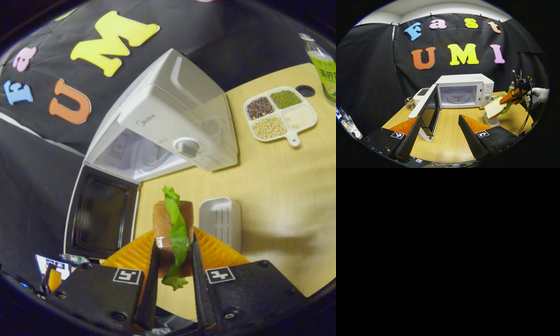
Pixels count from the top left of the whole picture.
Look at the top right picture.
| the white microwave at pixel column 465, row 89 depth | 67.4cm |
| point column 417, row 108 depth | 23.1cm |
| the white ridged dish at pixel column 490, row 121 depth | 31.9cm |
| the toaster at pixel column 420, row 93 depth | 53.1cm |
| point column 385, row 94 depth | 60.5cm |
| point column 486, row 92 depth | 44.0cm |
